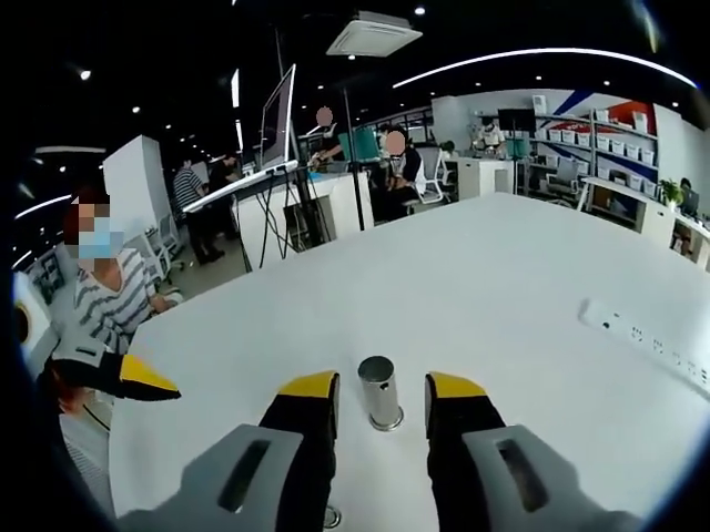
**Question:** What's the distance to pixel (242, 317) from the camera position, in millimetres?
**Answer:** Roughly 288mm from the viewpoint.

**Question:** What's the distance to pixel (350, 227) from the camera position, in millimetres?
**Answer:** Roughly 2051mm from the viewpoint.

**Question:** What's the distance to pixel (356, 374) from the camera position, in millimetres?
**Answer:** Roughly 194mm from the viewpoint.

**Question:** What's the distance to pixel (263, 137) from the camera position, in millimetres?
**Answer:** Roughly 627mm from the viewpoint.

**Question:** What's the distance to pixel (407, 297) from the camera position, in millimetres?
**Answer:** Roughly 285mm from the viewpoint.

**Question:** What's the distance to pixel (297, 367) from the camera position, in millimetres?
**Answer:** Roughly 206mm from the viewpoint.

